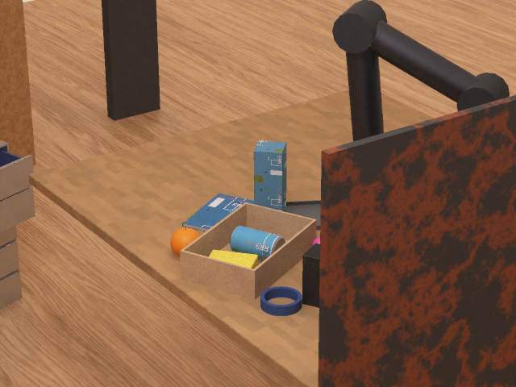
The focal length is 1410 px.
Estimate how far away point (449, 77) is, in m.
3.108
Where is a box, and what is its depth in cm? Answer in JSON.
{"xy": [270, 175], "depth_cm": 348.3}
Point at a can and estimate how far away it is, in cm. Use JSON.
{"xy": [255, 242], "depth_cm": 335.8}
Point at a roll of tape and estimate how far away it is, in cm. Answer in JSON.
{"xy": [280, 308], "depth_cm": 314.3}
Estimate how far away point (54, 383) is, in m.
4.337
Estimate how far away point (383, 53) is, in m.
3.121
